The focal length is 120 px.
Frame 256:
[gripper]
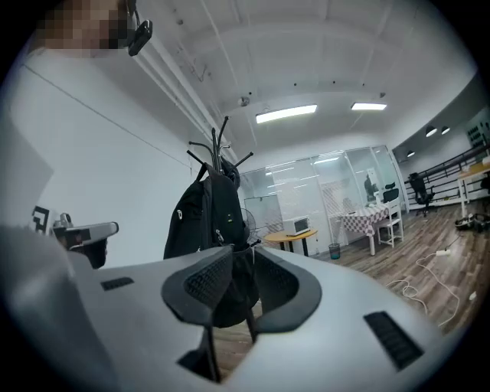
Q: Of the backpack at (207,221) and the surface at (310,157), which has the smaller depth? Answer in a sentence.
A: Of the surface at (310,157) and the backpack at (207,221), the one nearer the lens is the backpack at (207,221).
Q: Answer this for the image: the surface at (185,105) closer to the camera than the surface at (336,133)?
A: yes
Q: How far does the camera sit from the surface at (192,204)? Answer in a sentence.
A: Along the camera's viewing axis, the surface at (192,204) is 0.44 m out.
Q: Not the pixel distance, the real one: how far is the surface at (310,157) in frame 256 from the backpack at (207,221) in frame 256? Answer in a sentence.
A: Taking depth into account, the surface at (310,157) in frame 256 and the backpack at (207,221) in frame 256 are 3.32 m apart.
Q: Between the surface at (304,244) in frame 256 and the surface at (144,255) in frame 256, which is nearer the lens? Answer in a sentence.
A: Of the two, the surface at (144,255) in frame 256 and the surface at (304,244) in frame 256, the one nearest the camera is the surface at (144,255) in frame 256.
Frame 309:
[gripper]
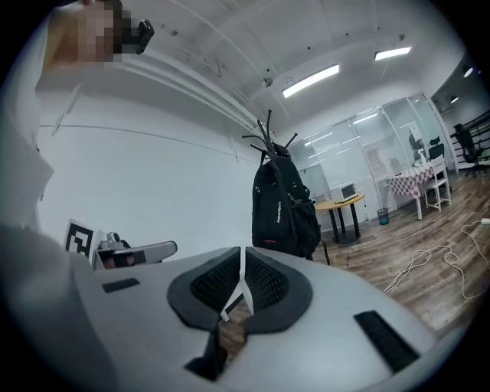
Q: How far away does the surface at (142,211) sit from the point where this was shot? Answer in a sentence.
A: Measured from the camera, the surface at (142,211) is 0.81 m away.
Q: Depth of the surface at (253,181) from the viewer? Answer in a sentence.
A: The distance from the camera to the surface at (253,181) is 2.41 m.
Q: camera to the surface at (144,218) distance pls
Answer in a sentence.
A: The depth at the surface at (144,218) is 0.81 m.
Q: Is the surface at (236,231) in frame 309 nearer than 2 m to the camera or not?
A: yes
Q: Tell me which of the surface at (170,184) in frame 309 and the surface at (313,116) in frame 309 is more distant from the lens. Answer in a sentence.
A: Checking the surface at (170,184) in frame 309 against the surface at (313,116) in frame 309, the farther from the camera turns out to be the surface at (313,116) in frame 309.
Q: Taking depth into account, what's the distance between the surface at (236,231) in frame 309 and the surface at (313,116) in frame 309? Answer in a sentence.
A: The direct distance between the surface at (236,231) in frame 309 and the surface at (313,116) in frame 309 works out to 3.34 m.
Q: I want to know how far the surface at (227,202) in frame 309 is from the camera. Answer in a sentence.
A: The z-distance from the camera to the surface at (227,202) in frame 309 is 1.64 m.
